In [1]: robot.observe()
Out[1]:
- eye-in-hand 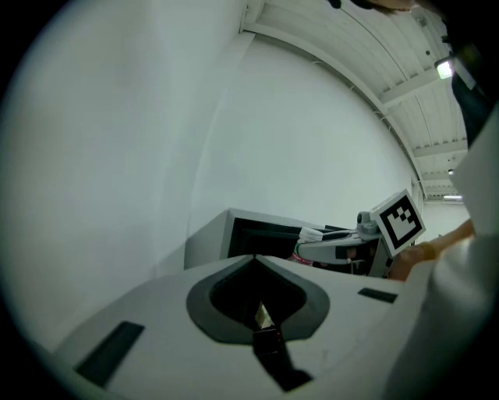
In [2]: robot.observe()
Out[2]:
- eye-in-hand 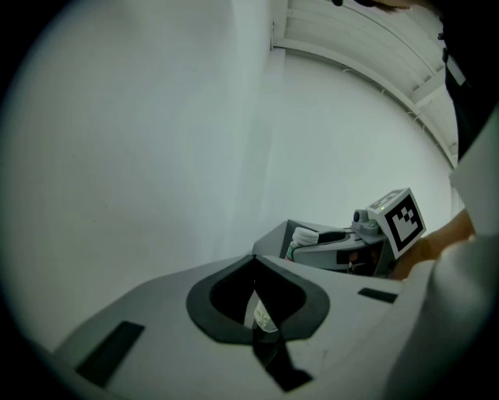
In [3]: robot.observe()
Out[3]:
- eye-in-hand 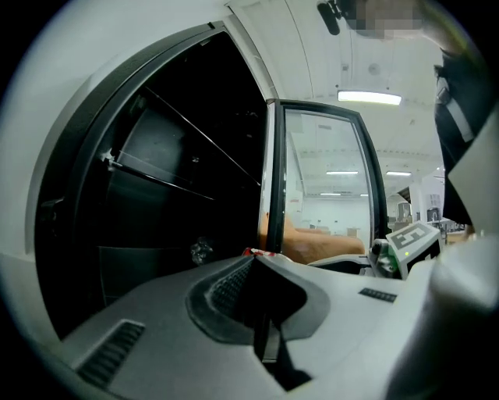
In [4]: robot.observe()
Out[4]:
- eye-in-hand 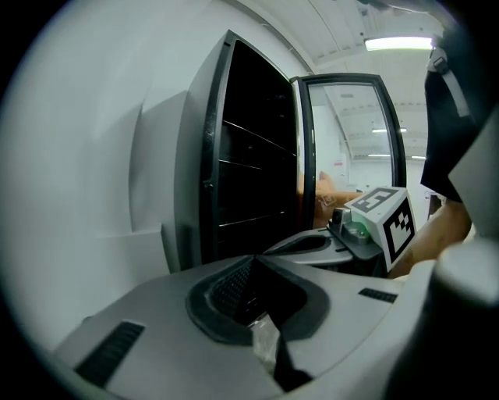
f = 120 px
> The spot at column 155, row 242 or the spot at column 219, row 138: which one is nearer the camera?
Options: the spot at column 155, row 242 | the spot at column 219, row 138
the spot at column 219, row 138
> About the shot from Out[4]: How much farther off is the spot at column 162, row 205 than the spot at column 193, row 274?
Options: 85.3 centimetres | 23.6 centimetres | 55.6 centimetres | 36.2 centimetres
36.2 centimetres
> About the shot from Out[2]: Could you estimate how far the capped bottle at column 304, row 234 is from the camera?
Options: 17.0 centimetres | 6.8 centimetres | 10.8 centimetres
17.0 centimetres
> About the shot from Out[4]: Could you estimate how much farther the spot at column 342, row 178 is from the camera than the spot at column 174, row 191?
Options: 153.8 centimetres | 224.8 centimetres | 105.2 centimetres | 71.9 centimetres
153.8 centimetres
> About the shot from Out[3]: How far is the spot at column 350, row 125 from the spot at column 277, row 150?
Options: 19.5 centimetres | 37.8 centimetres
37.8 centimetres
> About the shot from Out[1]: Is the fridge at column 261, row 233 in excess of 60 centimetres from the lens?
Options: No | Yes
No
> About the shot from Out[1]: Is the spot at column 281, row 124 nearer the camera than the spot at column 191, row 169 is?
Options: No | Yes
No
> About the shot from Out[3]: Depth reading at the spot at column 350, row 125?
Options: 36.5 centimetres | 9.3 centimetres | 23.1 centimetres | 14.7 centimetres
36.5 centimetres
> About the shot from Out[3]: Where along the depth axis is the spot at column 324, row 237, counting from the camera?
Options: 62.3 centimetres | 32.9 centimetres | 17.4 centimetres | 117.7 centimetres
32.9 centimetres
